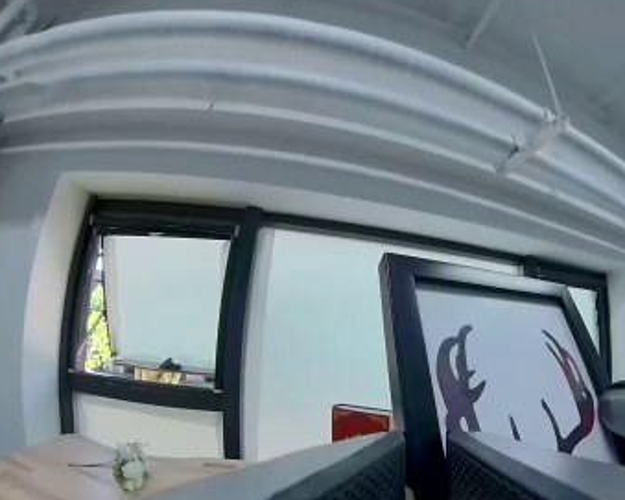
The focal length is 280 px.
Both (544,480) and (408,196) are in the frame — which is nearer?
(544,480)

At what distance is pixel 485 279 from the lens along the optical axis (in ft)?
0.408

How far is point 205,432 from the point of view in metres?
1.173

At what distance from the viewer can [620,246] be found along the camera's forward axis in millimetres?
1214

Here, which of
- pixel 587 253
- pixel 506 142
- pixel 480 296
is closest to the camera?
pixel 480 296

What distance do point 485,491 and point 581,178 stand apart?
5.169 ft

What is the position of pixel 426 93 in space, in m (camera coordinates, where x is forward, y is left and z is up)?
(0.850, -0.344, 0.549)

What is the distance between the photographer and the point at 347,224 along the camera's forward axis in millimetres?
1469

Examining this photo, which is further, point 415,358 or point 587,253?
point 587,253

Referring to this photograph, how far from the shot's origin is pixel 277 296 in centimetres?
142.0

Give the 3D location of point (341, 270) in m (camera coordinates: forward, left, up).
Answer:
(1.457, -0.148, -0.103)

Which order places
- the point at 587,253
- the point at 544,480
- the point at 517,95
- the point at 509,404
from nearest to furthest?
1. the point at 544,480
2. the point at 509,404
3. the point at 517,95
4. the point at 587,253

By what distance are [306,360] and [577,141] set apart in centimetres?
157.3

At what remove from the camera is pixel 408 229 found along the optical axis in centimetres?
141.8

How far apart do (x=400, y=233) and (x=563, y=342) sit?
140.9 centimetres

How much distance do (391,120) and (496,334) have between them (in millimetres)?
1053

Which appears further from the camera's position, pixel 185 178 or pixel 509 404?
pixel 185 178

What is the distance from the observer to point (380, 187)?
122.3cm

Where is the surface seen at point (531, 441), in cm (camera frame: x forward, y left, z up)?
(7.9, -9.2, -8.7)

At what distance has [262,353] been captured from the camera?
133.1cm

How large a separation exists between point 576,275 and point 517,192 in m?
0.952

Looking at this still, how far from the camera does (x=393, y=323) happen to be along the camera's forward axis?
0.115m

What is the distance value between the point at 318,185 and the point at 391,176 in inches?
13.09
